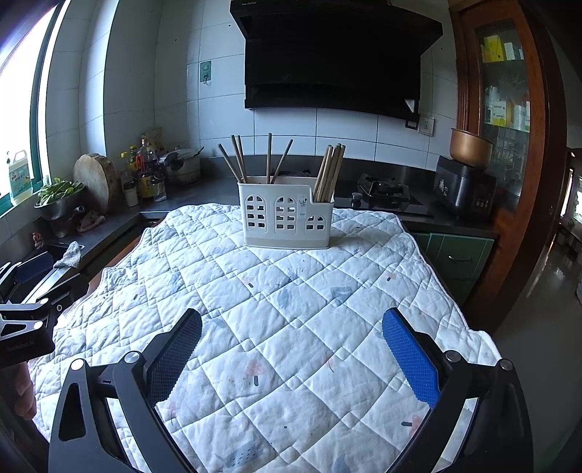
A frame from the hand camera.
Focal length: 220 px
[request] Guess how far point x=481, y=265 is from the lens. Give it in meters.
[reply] The camera is 0.750 meters from point x=481, y=265.
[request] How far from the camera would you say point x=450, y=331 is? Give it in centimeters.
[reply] Around 26.8 centimeters.
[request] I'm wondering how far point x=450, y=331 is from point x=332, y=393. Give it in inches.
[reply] About 8.4 inches, straight-line.
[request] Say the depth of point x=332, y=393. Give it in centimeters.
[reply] That's 21.3 centimeters.
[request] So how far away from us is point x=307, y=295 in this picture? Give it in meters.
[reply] That's 0.361 meters.
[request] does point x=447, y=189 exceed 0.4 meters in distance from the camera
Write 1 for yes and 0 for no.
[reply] 1
